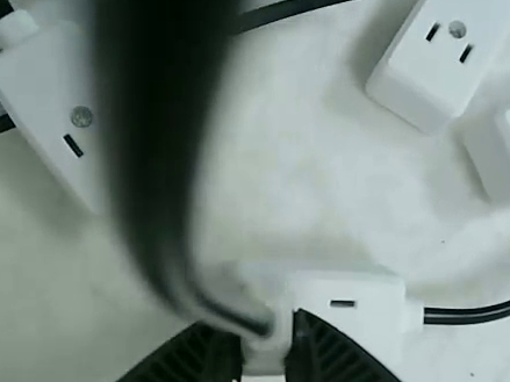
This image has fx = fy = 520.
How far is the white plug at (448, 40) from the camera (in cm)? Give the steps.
Actual size ≈ 3.0 cm
Edges: (410, 16), (488, 65)
Size in pixels = √((488 − 410)² + (65 − 16)²) = 92 px
Depth = focal length × actual size ÷ size in pixels = 520 × 3.0 ÷ 92 = 17.0 cm
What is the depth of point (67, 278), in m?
0.167
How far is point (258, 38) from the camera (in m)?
0.182
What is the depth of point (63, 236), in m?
0.168
